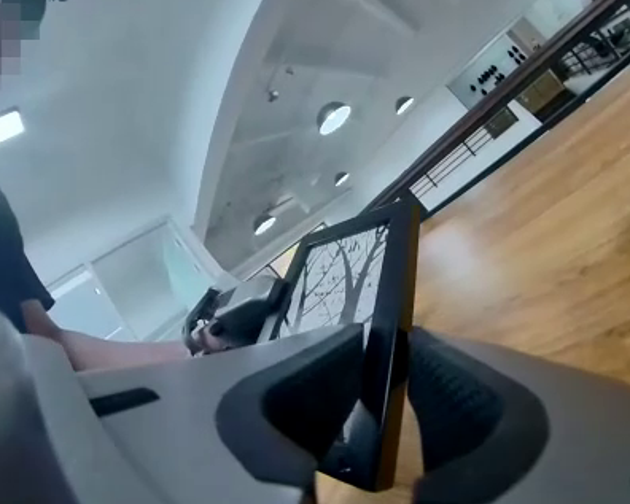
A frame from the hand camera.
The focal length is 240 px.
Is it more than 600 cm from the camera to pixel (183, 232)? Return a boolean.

False

